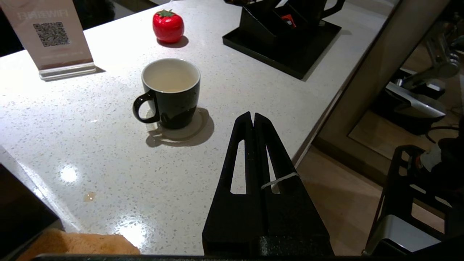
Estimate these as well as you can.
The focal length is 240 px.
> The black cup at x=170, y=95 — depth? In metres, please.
0.348 m.
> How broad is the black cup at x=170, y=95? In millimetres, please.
85 mm.
